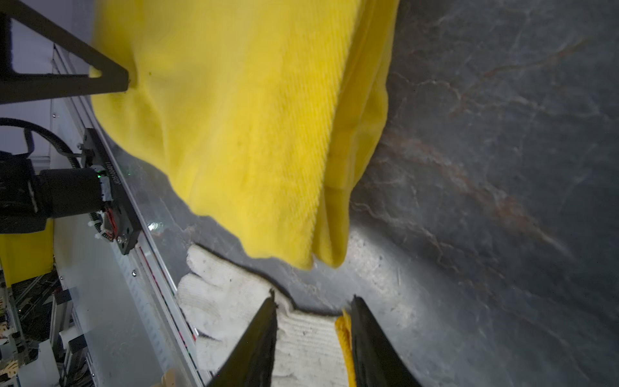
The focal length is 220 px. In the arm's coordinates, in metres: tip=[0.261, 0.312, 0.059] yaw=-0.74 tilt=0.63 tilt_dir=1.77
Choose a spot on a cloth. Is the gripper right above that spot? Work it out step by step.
Cloth: pixel (250, 108)
Where the gripper would land: (349, 269)
Gap right in the image ≈ -0.020 m
Gap up in the image ≈ 0.081 m
Image right, in the arm's axes = (cos(yaw), sin(yaw)) = (cos(-0.74), sin(-0.74)) = (0.738, -0.674)
Image up, in the arm's axes = (-sin(yaw), cos(yaw)) = (0.674, 0.738)
Move = gap right * image right + gap up * image up = -0.020 * (0.738, -0.674) + 0.081 * (0.674, 0.738) = (0.040, 0.073) m
New position = tip + move = (0.261, 0.312) + (0.040, 0.073) = (0.301, 0.385) m
Length of the move = sqrt(0.040^2 + 0.073^2) = 0.083 m
Lined up (within 0.02 m)? 0.083 >= 0.02, so no
